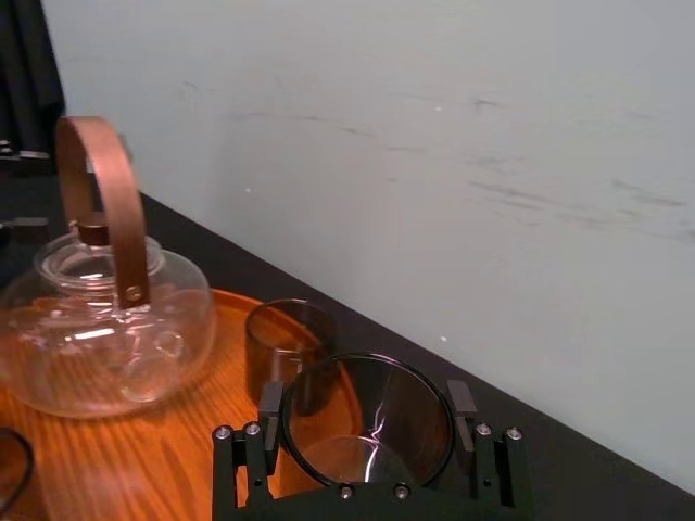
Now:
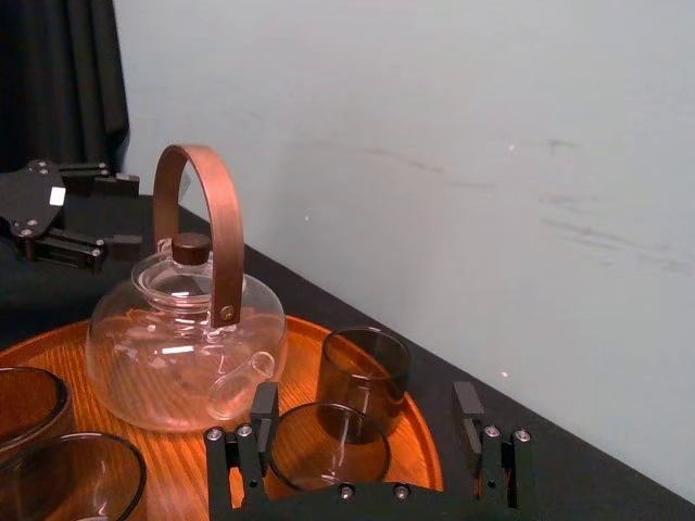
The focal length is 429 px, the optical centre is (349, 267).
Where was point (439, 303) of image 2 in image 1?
[379, 271]
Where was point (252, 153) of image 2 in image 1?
[189, 124]
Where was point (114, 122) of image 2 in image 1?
[47, 96]
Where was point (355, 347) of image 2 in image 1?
[289, 319]
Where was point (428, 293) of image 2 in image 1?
[368, 261]
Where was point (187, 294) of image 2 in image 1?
[99, 276]
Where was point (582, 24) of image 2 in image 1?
out of view
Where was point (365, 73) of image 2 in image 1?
[292, 34]
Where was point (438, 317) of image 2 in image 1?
[379, 285]
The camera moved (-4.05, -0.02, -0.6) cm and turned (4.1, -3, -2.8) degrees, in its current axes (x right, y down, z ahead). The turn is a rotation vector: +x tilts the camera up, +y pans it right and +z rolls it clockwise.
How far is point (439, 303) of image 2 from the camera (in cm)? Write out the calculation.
In image 1: (379, 271)
Lens distortion: small
With the camera's turn undone = (379, 271) rotated by (-4.1, 3, 2.8) degrees = (401, 304)
Disparity in x = 401 - 439 = -38 px
Pixels from centre = 401 - 349 = 52 px
Depth = (focal length * move right - pixels from centre * move ahead) / disparity = (429 * (-4.05) - 52 * (-0.6)) / (-38) = (-1737.45 - (-31.2)) / (-38) = -1706.25 / (-38) = 44.9 cm
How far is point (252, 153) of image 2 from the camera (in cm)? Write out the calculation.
In image 1: (189, 124)
Lens distortion: small
With the camera's turn undone = (189, 124) rotated by (-4.1, 3, 2.8) degrees = (223, 153)
Disparity in x = 223 - 252 = -29 px
Pixels from centre = 223 - 349 = -126 px
Depth = (focal length * move right - pixels from centre * move ahead) / disparity = (429 * (-4.05) - (-126) * (-0.6)) / (-29) = (-1737.45 - 75.6) / (-29) = -1813.05 / (-29) = 62.5 cm
